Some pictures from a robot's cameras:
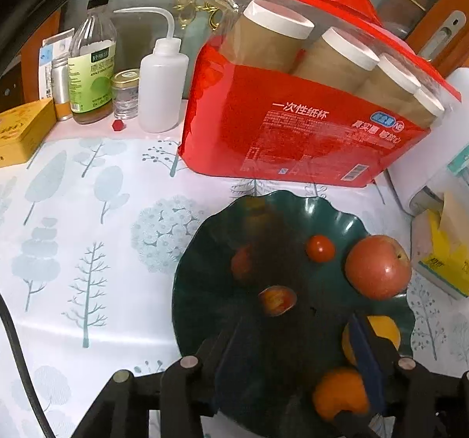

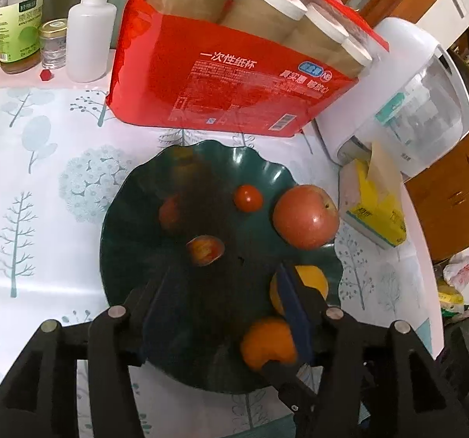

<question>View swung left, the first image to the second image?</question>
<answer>no</answer>
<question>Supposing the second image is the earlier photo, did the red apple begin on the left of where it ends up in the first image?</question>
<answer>yes</answer>
